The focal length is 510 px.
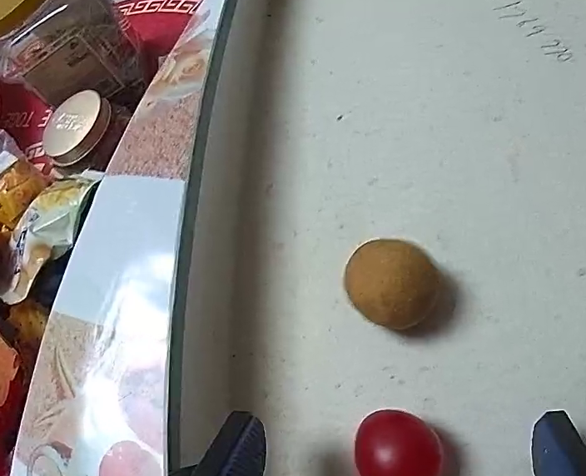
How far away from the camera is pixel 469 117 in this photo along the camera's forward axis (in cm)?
16.5

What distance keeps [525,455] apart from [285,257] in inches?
3.71

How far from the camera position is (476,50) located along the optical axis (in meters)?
0.177

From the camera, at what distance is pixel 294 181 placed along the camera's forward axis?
0.577 ft

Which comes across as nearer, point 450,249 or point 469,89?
point 450,249

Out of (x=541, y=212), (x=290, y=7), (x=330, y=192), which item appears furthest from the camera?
(x=290, y=7)

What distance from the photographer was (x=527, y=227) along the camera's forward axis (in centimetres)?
14.3

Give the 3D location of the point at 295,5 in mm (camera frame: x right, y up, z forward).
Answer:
(-3, 107, 220)

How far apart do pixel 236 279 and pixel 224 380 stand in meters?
0.033

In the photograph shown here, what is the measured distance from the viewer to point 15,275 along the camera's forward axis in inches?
14.37

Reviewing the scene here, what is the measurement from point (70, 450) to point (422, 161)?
0.532 feet

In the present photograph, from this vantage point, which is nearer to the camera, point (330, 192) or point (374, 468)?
point (374, 468)

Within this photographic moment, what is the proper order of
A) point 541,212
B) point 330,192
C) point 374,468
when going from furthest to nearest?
point 330,192
point 541,212
point 374,468

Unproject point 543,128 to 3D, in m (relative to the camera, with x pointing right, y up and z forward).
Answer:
(0.082, 0.039, 0.155)

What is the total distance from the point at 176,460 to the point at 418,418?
6.2 cm

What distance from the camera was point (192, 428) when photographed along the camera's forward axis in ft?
0.412

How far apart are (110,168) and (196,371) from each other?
120mm

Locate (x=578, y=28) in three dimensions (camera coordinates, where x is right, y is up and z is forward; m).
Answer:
(0.108, 0.087, 0.169)

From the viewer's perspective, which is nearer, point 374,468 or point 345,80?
point 374,468

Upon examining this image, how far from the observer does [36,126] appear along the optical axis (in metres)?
0.585

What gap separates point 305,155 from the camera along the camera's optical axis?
0.179 m

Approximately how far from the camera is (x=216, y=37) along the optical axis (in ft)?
0.573

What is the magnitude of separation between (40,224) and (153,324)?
24.4 cm
